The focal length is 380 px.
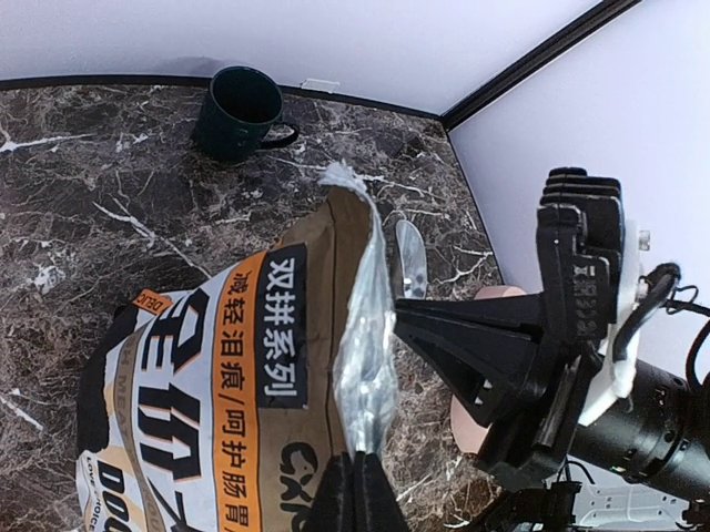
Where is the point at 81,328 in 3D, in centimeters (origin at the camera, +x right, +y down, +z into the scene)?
(-24.8, 5.8, 29.6)

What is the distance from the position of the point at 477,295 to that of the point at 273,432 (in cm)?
56.9

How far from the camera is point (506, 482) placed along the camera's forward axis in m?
0.150

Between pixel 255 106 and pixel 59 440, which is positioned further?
pixel 255 106

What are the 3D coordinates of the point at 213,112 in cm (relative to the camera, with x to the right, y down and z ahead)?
(-14.0, -16.4, 36.5)

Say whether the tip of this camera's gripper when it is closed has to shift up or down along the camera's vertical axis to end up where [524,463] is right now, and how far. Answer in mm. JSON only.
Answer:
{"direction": "down", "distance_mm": 23}

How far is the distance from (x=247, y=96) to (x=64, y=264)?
28.3cm

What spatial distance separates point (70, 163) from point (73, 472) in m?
0.313

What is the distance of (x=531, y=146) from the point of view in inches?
26.55

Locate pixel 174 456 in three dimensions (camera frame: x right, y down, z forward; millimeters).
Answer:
(-69, 76, 130)

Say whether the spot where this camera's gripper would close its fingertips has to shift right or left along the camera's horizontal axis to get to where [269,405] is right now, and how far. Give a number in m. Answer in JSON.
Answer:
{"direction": "left", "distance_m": 0.027}

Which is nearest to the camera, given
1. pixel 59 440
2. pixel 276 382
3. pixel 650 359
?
pixel 276 382

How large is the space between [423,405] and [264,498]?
42.1 cm

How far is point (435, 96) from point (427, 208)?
0.899 feet

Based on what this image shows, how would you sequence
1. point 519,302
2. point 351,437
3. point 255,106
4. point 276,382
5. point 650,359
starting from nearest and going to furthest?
point 351,437 < point 276,382 < point 519,302 < point 255,106 < point 650,359

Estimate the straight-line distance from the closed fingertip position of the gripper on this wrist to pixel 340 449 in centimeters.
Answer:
0.7

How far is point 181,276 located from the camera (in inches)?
14.54

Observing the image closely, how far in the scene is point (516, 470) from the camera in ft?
0.444

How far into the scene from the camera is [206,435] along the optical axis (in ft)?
0.401

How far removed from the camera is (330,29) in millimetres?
465

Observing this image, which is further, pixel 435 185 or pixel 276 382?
pixel 435 185

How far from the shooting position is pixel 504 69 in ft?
2.162

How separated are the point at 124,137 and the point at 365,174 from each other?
0.345 metres

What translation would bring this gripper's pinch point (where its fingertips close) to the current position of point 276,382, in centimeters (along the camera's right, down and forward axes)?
(-2.4, -1.8, 2.2)

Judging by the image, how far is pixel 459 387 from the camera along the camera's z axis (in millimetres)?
185

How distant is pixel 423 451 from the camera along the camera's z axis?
1.526 feet
